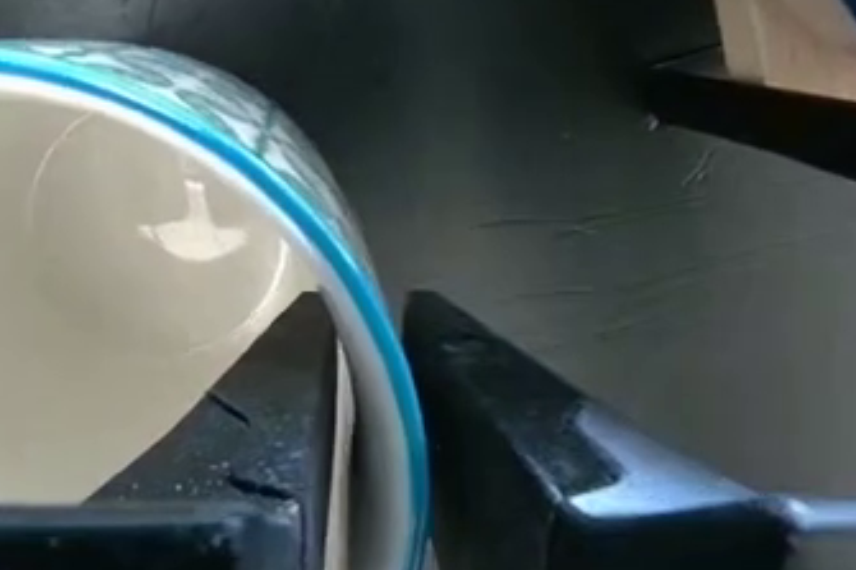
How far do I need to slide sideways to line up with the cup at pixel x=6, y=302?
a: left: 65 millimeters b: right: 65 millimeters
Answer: a: left: 65 millimeters
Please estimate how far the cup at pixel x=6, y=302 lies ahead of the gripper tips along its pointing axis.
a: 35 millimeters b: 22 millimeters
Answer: a: 35 millimeters
